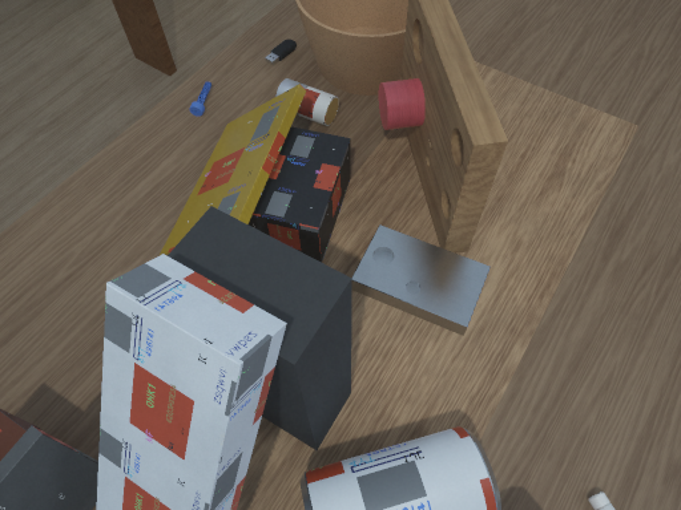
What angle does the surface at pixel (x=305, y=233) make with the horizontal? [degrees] 89 deg
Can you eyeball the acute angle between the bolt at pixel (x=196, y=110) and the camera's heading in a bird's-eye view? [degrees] 12 deg
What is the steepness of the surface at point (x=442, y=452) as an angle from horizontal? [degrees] 30 deg
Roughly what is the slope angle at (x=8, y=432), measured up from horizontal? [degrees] 0 deg
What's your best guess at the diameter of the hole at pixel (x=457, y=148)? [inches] 1.2 inches
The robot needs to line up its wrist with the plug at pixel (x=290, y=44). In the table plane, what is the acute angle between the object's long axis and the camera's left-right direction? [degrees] 51 deg
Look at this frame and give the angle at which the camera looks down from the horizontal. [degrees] 59 deg
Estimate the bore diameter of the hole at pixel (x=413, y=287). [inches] 0.5 inches
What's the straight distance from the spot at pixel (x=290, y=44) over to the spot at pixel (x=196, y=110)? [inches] 5.8 inches
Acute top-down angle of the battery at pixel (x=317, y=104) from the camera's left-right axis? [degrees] 28 deg
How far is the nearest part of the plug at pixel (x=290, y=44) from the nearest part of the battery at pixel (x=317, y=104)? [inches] 2.2 inches
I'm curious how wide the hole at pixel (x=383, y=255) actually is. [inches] 0.8 inches
